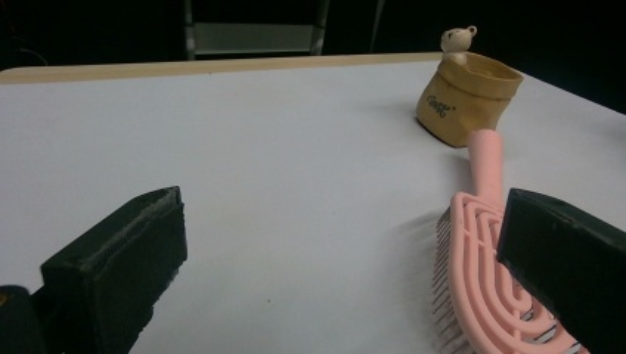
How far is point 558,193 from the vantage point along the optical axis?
30.1cm

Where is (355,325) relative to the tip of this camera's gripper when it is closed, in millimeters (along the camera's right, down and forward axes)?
(12, 70, 54)

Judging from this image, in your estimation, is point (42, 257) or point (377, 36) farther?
point (377, 36)

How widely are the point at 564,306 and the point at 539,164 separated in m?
0.334

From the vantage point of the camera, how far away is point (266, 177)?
9.74 inches

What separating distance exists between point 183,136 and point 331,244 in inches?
6.21

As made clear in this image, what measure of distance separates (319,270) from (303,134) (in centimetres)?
15.1

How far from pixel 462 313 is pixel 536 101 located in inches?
19.46

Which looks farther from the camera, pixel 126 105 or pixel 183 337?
pixel 126 105

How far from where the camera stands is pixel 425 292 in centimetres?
19.0

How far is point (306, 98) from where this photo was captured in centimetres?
37.1

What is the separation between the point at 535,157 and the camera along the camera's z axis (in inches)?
13.90

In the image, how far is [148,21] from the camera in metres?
1.243

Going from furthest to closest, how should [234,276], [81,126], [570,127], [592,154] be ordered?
[570,127], [592,154], [81,126], [234,276]

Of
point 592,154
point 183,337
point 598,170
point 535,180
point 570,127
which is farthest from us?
point 570,127

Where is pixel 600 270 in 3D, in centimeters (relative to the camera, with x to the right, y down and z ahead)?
(5.7, 1.9, 6.3)

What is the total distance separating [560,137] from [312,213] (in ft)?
1.229

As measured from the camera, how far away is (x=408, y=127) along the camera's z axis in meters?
0.354

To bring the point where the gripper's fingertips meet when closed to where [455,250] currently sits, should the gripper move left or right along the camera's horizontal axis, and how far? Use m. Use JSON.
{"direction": "right", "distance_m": 0.063}

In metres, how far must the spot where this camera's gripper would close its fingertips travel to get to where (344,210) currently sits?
0.123

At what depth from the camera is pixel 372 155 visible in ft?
0.976

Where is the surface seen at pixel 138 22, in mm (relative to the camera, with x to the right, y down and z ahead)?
(-682, -602, 1240)

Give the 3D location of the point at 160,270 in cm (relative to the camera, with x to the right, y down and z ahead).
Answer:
(-3.5, 2.2, 7.4)

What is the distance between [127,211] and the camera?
0.231ft

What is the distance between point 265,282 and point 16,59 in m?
1.589

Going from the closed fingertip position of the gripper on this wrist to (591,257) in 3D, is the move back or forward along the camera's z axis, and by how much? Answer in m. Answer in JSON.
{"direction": "back", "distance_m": 0.049}

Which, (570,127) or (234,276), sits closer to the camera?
(234,276)
